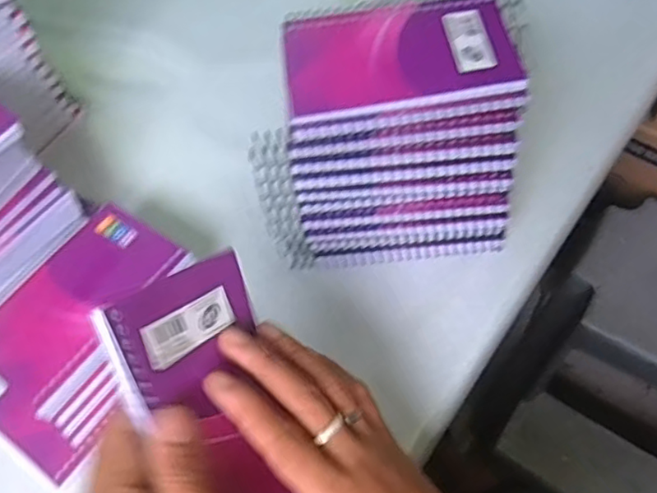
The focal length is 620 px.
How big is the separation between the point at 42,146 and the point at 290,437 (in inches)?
13.72

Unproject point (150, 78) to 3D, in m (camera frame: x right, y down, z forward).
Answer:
(-0.159, -0.150, 0.564)

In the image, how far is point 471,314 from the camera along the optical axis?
41.0 cm

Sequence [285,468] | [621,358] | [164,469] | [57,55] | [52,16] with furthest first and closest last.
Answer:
[621,358], [52,16], [57,55], [285,468], [164,469]

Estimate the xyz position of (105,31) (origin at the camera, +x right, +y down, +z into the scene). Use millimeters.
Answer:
(-218, -210, 620)

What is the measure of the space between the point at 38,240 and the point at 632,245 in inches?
28.88

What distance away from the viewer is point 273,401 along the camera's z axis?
0.281 meters

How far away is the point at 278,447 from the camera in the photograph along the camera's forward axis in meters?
0.265

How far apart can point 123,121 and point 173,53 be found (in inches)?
3.59

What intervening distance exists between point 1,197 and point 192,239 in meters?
0.126

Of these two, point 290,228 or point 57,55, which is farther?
point 57,55

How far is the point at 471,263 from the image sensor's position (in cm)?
42.6

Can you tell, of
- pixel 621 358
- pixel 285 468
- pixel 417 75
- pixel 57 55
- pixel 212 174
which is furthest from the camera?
pixel 621 358

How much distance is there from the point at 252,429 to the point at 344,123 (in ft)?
0.561

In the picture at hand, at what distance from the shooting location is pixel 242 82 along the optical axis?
538mm

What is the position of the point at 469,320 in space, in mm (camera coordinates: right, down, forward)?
(93, 49, 407)

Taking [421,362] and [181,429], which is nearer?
[181,429]

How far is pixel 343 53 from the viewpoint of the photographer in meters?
0.366

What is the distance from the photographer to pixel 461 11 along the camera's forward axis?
37.6 cm

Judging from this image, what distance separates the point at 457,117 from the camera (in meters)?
0.345

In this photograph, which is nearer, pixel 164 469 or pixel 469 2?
pixel 164 469

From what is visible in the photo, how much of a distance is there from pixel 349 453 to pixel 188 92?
37.4 cm

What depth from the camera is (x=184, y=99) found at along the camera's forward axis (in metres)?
0.543
